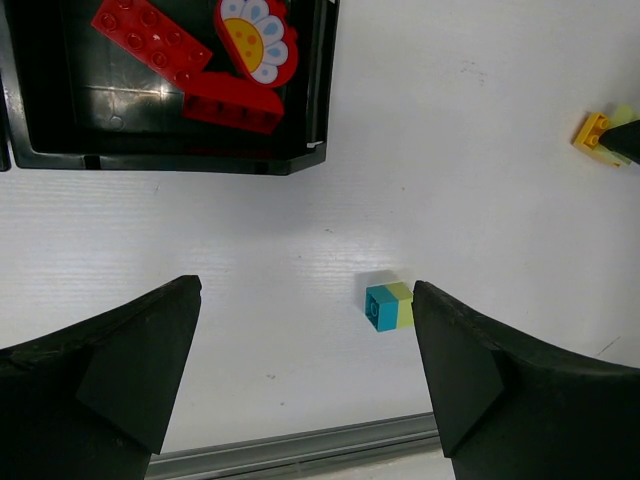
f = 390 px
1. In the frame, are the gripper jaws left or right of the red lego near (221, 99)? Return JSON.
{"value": "right"}
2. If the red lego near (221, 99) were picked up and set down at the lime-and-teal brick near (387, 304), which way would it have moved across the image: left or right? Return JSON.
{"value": "right"}
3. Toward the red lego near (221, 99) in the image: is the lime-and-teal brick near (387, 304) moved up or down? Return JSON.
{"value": "up"}
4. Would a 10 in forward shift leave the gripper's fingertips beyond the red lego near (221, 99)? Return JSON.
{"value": true}
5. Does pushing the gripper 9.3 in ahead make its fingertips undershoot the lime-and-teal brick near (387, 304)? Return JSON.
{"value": false}
